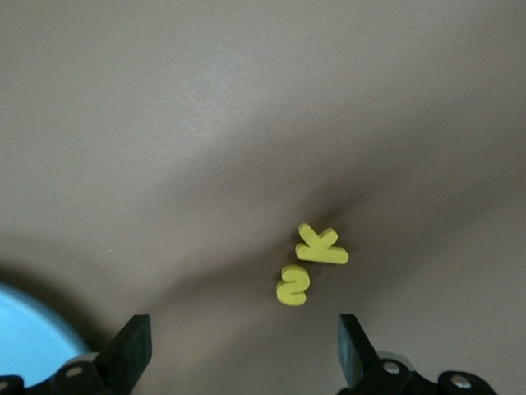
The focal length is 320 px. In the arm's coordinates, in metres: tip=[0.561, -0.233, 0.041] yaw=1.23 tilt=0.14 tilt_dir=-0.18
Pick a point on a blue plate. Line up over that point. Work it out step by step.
Blue plate: pixel (39, 341)
Spot straight below the gripper: (248, 279)
Gap right in the picture: about -0.136 m
Gap up in the picture: about -0.035 m
Picture right, in the arm's axes = (cos(yaw), sin(yaw)) = (cos(1.23), sin(1.23)) = (0.334, 0.942)
Picture up, in the arm's axes = (-sin(yaw), cos(yaw)) = (-0.942, 0.334)
Move = gap right * picture right + gap up * picture up = -0.136 * (0.334, 0.942) + (-0.035) * (-0.942, 0.334) = (-0.012, -0.140) m
New position = tip + move = (0.561, -0.233) + (-0.012, -0.140) = (0.549, -0.373) m
Length of the move = sqrt((-0.012)^2 + (-0.140)^2) = 0.141 m
Lined up before moving (within 0.02 m)? 0.141 >= 0.02, so no
